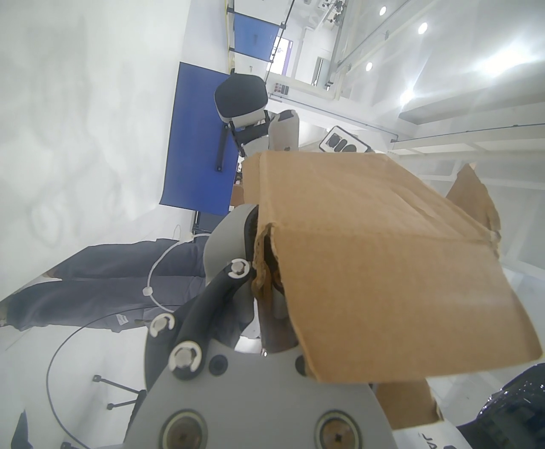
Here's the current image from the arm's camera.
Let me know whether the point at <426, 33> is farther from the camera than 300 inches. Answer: no
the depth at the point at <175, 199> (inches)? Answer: ~23.5 inches
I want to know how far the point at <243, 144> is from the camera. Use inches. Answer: ~9.3 inches
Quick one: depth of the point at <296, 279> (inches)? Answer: ~2.8 inches
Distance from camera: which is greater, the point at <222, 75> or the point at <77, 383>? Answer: the point at <77, 383>
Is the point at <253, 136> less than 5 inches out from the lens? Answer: no
